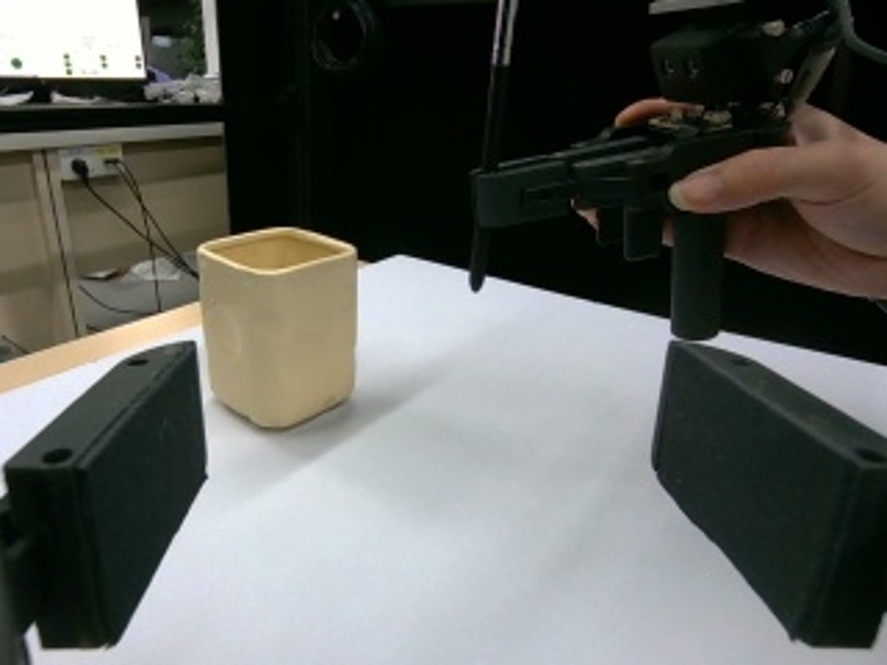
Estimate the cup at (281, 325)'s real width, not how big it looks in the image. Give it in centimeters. Around 9.7 cm across.
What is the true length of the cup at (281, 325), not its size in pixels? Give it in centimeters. Maybe 13.8 cm.
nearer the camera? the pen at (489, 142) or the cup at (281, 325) I'd say the pen.
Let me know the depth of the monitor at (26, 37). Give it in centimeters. Roughly 164.7 cm.
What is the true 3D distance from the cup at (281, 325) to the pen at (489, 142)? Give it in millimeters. Best guess: 156 mm.
